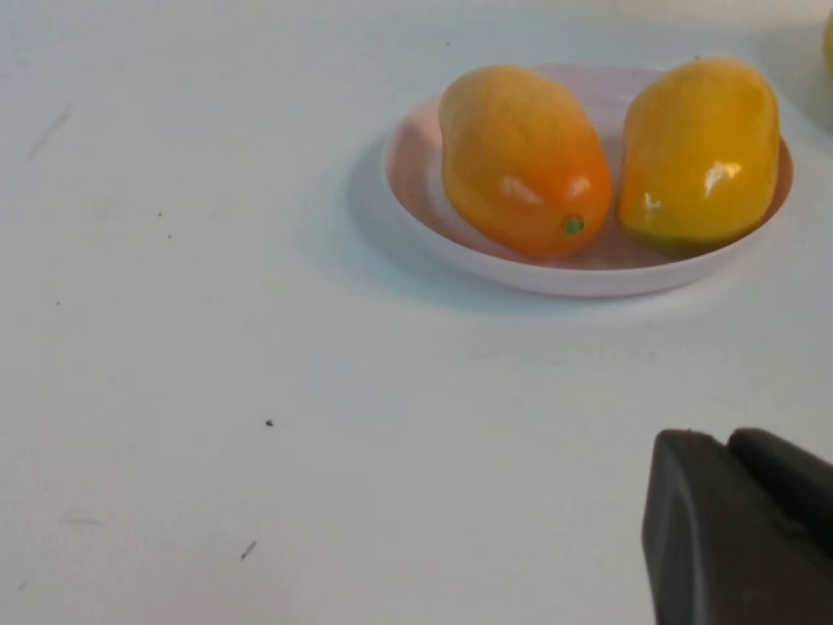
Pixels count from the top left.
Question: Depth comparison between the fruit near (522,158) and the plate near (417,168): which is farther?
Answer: the plate

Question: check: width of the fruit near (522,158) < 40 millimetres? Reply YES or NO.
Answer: NO

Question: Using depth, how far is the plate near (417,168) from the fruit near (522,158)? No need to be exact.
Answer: roughly 4 inches

